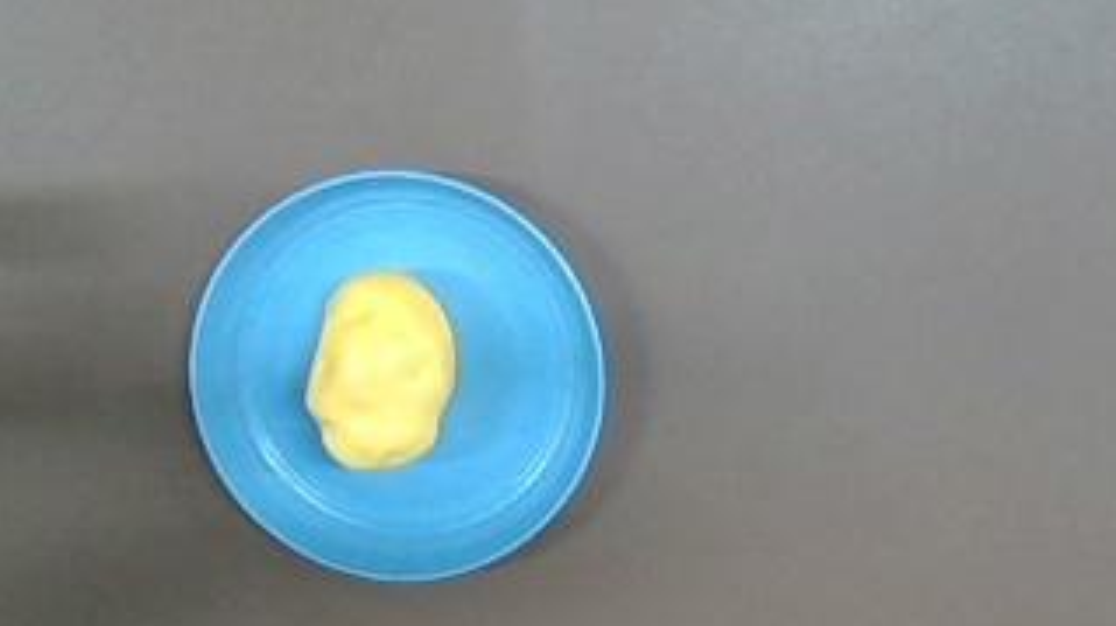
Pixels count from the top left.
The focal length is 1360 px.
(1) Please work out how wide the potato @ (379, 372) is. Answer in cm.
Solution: ~6.3 cm
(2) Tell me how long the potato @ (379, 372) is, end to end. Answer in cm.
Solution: ~9.2 cm
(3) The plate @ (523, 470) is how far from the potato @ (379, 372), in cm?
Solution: ~9.5 cm
